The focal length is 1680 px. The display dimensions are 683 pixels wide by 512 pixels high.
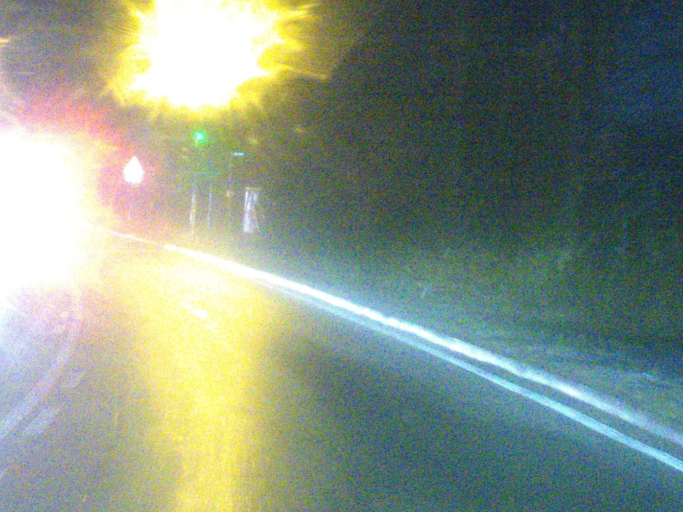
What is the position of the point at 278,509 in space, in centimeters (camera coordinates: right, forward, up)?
(-32, 860, -129)

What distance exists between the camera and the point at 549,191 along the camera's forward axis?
2602 cm

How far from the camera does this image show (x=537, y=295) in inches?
1020

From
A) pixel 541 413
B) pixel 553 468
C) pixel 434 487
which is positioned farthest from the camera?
pixel 541 413

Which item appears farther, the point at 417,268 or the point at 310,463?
the point at 417,268

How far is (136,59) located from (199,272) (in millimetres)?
9344

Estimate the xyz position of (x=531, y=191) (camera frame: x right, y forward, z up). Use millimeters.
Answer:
(2928, 25802, 981)

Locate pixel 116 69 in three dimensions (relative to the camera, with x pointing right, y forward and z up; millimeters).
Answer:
(-9508, 70800, 7827)

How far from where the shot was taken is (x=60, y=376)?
1541 cm

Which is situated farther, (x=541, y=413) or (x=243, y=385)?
(x=243, y=385)

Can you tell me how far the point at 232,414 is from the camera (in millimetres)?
12497

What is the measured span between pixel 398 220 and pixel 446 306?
15.1ft

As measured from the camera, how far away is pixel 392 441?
11343 mm

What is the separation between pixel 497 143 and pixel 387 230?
294 cm

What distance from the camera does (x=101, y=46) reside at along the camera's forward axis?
70451 mm

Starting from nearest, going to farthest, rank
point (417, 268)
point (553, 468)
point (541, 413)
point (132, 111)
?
1. point (553, 468)
2. point (541, 413)
3. point (417, 268)
4. point (132, 111)

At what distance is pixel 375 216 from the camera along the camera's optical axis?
30.0 metres

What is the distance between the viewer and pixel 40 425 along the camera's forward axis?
12.3 meters

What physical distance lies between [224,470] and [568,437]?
104 inches

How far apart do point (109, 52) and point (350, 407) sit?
59.0 metres

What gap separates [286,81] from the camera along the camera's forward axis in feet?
137

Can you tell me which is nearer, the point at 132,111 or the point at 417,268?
the point at 417,268

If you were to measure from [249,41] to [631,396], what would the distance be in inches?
2141
